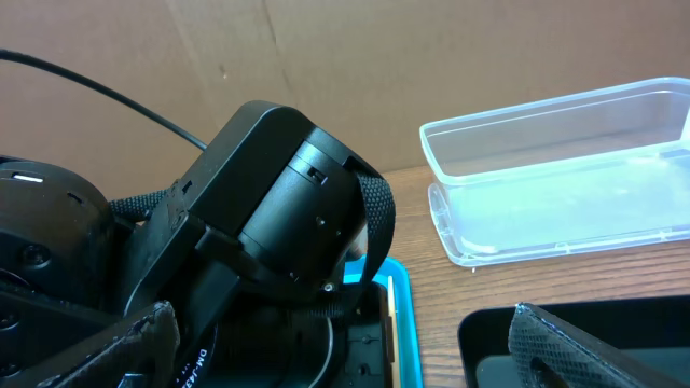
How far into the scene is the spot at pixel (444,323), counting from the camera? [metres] About 0.311 metres.
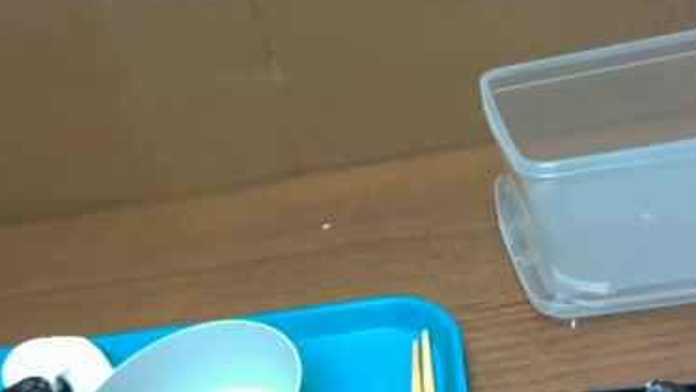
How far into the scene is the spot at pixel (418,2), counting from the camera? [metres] About 0.562 metres.
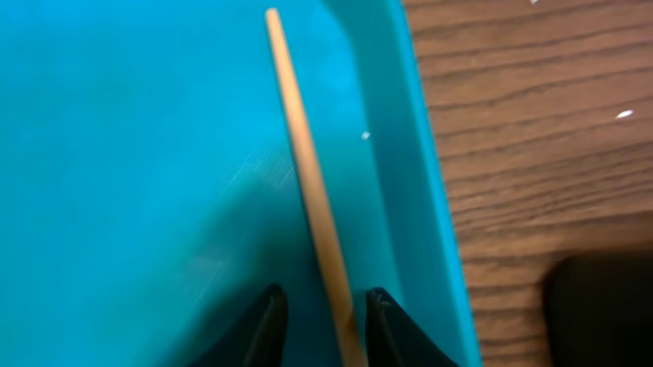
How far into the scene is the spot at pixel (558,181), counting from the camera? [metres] About 0.124 metres.
